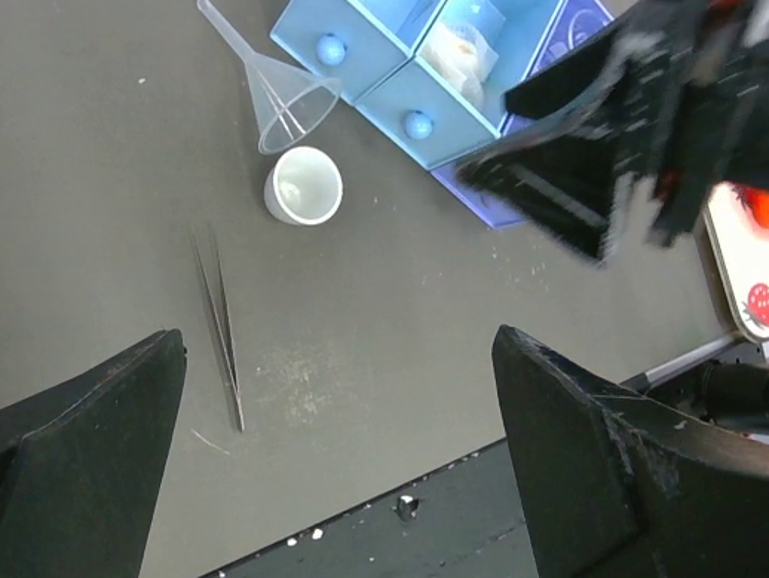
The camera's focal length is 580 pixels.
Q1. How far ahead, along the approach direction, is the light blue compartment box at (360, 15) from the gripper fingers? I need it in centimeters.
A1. approx. 24.0 cm

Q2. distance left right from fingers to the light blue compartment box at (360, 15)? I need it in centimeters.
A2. 1.2 cm right

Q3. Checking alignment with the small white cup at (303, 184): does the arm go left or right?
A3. left

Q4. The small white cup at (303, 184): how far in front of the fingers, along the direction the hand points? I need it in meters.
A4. approx. 0.190 m

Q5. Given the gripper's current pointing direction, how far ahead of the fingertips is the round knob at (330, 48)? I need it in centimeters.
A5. approx. 24.8 cm

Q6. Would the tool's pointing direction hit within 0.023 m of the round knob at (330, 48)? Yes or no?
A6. no

